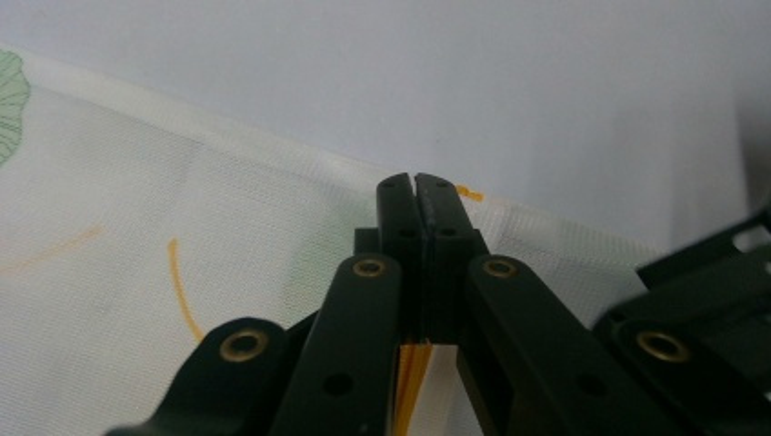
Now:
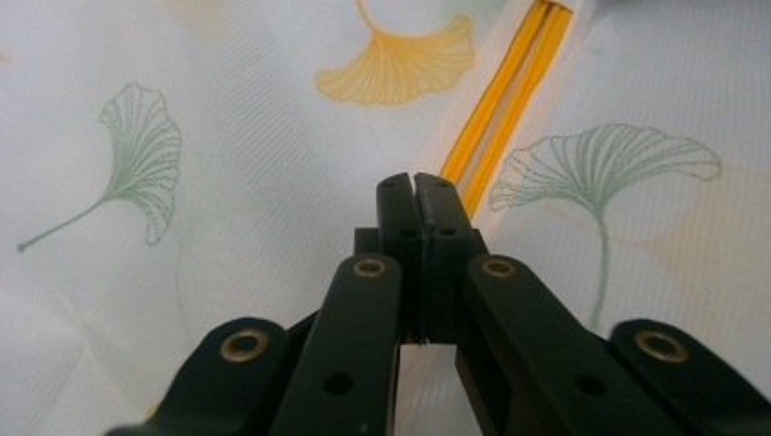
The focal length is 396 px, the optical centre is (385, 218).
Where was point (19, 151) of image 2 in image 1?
out of view
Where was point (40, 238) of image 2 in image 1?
out of view
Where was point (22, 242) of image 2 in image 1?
out of view
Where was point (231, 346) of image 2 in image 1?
on the gripper
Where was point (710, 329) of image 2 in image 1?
out of view
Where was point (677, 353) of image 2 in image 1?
on the gripper
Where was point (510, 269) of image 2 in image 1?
on the gripper
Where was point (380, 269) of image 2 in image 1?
on the gripper
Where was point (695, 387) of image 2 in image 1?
on the gripper
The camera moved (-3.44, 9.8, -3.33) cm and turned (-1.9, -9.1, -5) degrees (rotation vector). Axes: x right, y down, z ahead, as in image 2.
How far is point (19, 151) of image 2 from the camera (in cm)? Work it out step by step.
Match in image 1: out of view, so can't triangulate
Depth by eye ≈ 12.5 cm
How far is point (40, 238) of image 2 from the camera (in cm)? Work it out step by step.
Match in image 1: out of view, so can't triangulate
Depth by eye ≈ 11.5 cm
